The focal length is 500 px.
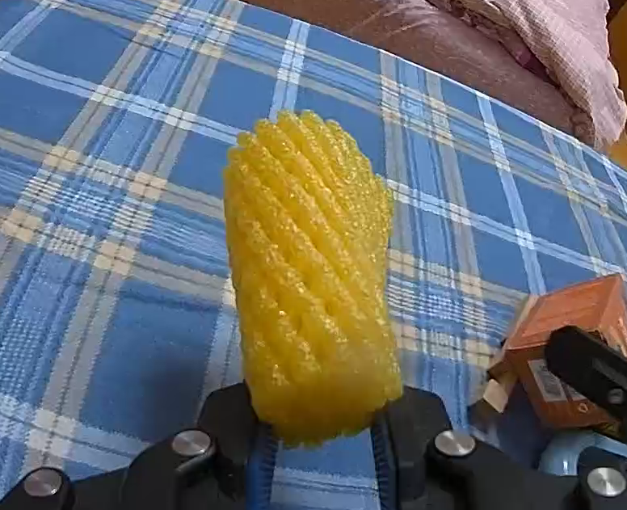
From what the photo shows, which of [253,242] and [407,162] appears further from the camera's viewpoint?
[407,162]

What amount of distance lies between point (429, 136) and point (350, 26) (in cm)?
62.0

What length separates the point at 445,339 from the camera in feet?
0.66

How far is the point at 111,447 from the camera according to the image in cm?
13.0

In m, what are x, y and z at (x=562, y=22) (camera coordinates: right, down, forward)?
(0.427, -0.394, 0.707)

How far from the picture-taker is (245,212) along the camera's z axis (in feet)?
0.35

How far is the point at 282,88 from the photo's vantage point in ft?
0.86

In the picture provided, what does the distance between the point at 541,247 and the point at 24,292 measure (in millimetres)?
261

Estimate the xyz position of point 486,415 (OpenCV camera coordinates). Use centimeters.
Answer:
(6.9, 6.6, 18.6)

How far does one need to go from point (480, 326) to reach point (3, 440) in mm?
192

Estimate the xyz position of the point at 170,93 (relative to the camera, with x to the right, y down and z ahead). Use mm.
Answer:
(-71, -78, 228)

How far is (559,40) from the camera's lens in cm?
68.7

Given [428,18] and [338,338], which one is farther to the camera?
[428,18]

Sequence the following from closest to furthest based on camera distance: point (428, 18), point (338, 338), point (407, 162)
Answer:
point (338, 338)
point (407, 162)
point (428, 18)

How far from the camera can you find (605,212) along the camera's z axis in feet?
1.10

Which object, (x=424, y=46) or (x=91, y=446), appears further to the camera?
(x=424, y=46)

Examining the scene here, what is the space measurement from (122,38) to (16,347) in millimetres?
180

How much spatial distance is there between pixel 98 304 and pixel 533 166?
297 mm

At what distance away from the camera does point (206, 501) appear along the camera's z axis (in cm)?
7.2

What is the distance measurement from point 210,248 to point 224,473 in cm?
11.7

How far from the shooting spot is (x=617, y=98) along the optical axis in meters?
0.74

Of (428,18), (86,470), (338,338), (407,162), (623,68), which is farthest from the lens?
(623,68)

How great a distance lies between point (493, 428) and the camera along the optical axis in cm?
18.3
